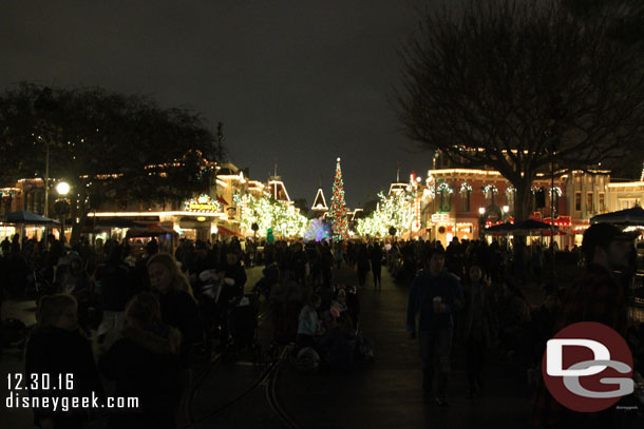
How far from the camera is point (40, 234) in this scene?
2130 inches

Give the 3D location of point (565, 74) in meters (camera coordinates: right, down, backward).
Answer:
(9.56, -5.52, -24.08)

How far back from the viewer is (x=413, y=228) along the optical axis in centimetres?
7294

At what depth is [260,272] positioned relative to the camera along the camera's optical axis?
33969 mm

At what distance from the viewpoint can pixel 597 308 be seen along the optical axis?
10.3 feet

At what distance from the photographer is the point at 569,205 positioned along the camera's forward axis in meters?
58.9

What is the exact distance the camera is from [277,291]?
1044cm

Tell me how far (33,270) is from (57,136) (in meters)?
13.8

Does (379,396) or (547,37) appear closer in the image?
(379,396)

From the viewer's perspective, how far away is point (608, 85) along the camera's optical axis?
24.5m

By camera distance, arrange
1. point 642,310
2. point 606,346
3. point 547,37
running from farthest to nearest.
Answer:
point 547,37 → point 642,310 → point 606,346

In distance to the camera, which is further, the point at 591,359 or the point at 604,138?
the point at 604,138

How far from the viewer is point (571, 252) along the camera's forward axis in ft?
104

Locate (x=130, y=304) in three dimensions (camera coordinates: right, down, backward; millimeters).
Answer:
(-1251, 586, -4000)

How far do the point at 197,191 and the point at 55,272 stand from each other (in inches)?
884

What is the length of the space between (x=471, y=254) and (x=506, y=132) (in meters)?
6.19

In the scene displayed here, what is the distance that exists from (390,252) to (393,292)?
12942 millimetres

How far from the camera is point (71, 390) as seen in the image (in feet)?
12.6

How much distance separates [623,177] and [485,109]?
1842 inches

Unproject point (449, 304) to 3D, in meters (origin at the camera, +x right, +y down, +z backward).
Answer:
(1.50, 1.06, -7.24)

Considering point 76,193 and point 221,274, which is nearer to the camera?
point 221,274

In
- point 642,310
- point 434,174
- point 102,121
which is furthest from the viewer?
point 434,174

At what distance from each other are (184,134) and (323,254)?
15788 mm
